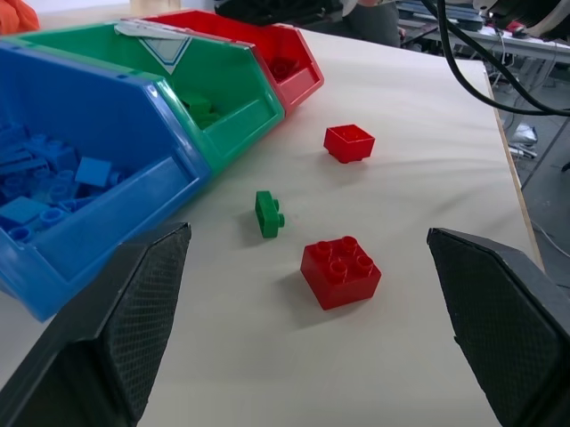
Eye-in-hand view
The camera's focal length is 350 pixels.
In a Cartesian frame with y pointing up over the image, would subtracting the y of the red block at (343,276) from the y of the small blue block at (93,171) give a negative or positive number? Positive
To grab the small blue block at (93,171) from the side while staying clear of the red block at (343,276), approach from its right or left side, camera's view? Left
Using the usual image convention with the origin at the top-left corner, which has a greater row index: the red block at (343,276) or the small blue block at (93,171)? The red block
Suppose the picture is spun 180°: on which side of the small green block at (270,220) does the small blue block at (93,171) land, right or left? Right
